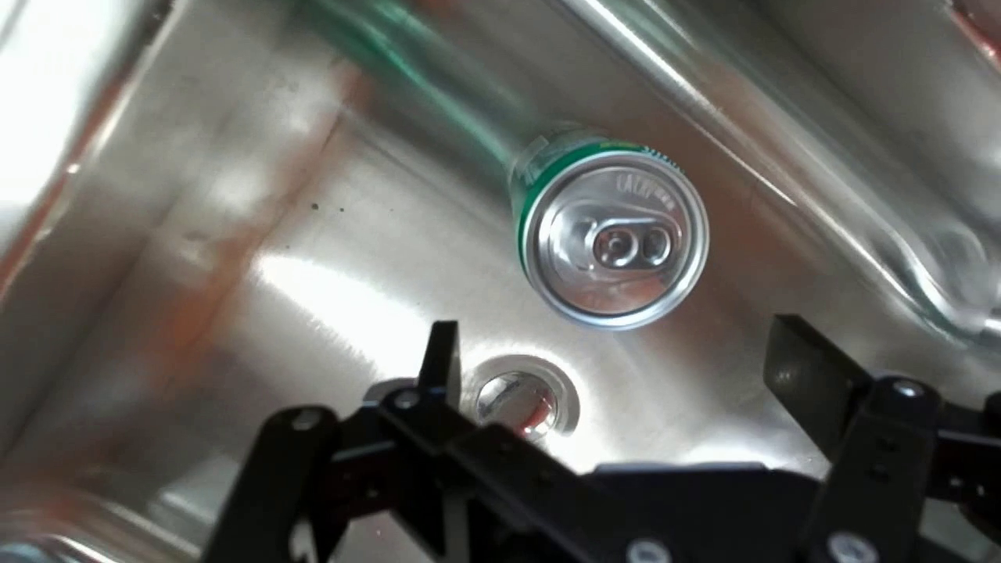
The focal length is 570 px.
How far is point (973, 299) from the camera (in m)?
0.246
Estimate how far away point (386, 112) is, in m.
0.226
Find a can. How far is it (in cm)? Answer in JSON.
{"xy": [606, 202], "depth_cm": 15.6}
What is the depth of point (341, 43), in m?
0.213
